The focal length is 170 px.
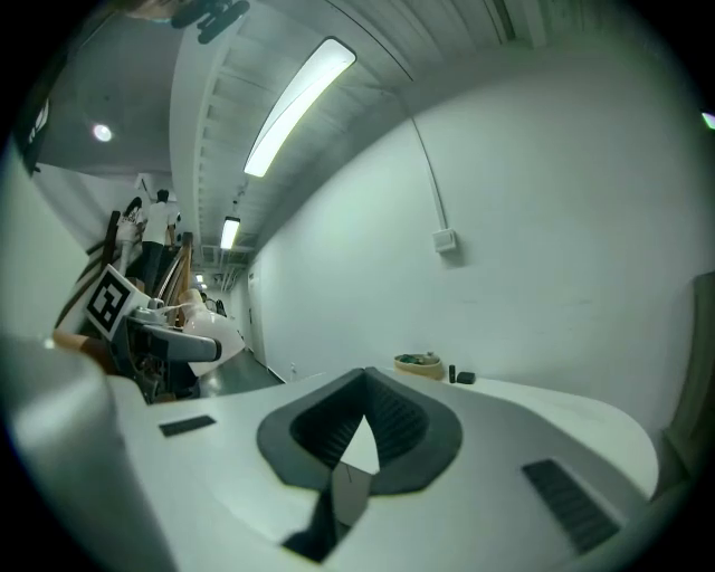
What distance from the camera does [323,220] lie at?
132.8 cm

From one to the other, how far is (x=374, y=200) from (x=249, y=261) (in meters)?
3.425

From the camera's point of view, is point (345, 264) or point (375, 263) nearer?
point (375, 263)

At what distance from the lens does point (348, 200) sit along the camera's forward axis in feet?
3.694

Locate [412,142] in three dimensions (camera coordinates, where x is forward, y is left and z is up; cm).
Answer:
(76.4, -29.5, 79.9)

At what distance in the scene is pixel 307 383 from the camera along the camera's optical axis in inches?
3.30

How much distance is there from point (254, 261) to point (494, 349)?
12.029 ft

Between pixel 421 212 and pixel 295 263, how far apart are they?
1.339 meters

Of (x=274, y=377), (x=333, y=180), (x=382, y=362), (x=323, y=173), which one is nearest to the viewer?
(x=382, y=362)

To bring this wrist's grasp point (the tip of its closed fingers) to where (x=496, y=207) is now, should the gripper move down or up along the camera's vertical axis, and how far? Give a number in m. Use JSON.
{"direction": "up", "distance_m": 0.353}

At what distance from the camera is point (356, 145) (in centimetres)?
108.1

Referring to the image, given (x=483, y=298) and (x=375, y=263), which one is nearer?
(x=483, y=298)

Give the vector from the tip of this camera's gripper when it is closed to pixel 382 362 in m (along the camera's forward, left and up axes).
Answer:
(0.792, -0.133, -0.391)

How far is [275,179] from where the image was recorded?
169.2cm

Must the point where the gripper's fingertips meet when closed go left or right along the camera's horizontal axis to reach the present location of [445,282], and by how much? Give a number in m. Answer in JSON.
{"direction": "right", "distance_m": 0.370}

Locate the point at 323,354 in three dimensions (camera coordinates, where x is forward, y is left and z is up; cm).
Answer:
(130.1, 30.1, -57.8)

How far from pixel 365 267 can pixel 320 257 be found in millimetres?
516

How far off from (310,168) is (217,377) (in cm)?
328.4

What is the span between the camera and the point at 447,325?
0.664 meters

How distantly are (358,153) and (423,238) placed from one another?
0.877 meters

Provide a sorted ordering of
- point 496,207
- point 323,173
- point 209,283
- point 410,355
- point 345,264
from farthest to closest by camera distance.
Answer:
point 209,283, point 323,173, point 345,264, point 410,355, point 496,207

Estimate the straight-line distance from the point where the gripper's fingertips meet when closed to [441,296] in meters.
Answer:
0.682

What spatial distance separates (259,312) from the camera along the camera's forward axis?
8.712 ft

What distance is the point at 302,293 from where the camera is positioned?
1.547 meters

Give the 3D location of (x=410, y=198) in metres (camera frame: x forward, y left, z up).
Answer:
(0.791, -0.257, 0.439)

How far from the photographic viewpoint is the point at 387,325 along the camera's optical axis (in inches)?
34.77

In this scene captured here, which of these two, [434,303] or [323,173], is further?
[323,173]
